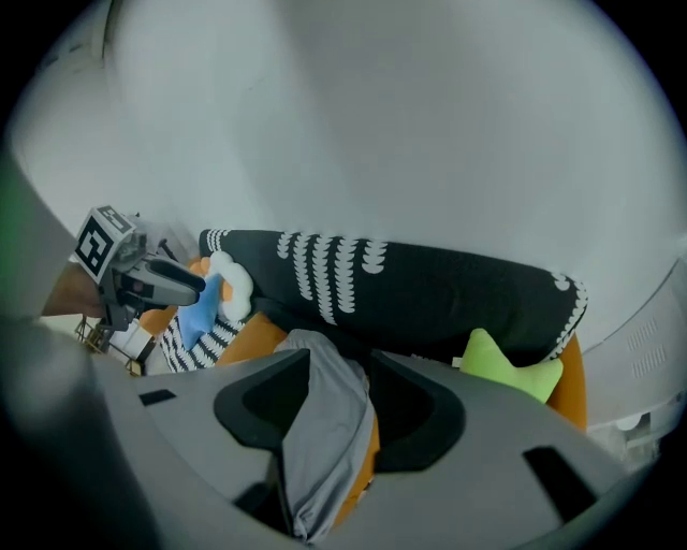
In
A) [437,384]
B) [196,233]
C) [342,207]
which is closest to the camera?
[437,384]

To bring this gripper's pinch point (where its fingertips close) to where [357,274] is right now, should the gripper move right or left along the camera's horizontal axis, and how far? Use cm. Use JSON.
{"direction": "right", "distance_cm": 3.9}

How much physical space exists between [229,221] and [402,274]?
71.6 centimetres

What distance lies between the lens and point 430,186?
0.232m

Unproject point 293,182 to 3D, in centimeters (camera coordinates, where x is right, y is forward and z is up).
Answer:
(-11.8, 34.3, 21.4)

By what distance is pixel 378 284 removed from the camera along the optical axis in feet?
1.106

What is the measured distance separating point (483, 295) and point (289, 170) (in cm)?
48.2

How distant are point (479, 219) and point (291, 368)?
0.335m

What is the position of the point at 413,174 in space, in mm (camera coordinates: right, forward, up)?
(118, 232, 164)

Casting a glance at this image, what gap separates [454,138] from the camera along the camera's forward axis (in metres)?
0.165

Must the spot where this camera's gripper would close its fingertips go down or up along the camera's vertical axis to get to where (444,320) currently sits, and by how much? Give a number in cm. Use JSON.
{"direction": "down", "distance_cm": 4.7}

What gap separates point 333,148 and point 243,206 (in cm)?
40.7

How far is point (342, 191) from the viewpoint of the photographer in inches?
12.32

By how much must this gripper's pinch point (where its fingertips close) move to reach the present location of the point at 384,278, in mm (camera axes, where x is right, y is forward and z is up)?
(92, 219, 40)

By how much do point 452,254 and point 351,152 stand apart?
26.6 cm

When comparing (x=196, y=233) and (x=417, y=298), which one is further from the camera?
(x=196, y=233)

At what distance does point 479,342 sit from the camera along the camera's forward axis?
251 mm

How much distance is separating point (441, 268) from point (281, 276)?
442mm

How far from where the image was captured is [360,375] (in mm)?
292

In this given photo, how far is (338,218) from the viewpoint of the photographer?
14.30 inches

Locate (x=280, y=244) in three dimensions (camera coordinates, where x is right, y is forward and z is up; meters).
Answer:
(-0.182, 0.448, 0.082)

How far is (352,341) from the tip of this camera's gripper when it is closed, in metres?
0.390

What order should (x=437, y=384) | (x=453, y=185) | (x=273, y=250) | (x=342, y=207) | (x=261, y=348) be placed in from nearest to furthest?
(x=437, y=384) → (x=453, y=185) → (x=342, y=207) → (x=261, y=348) → (x=273, y=250)

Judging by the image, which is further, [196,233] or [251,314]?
[196,233]

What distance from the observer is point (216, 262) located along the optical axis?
596 mm

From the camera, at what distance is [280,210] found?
42.4cm

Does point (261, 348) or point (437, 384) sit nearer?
point (437, 384)
